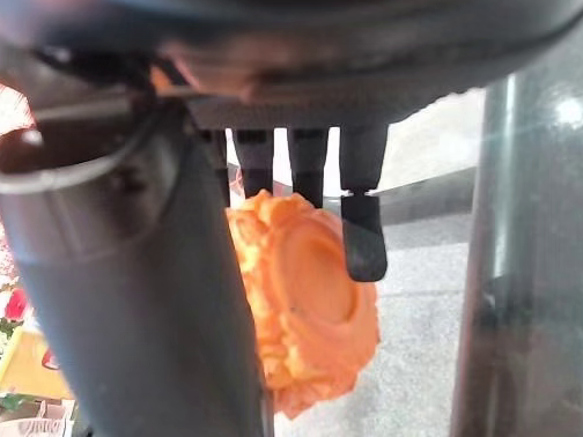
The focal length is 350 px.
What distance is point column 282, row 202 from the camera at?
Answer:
0.122 m
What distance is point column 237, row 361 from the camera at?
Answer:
0.065 m
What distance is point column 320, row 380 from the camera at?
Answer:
0.110 m
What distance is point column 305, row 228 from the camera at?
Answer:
0.121 m
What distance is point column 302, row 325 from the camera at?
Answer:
0.107 m
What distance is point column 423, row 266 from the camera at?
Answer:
0.586 m
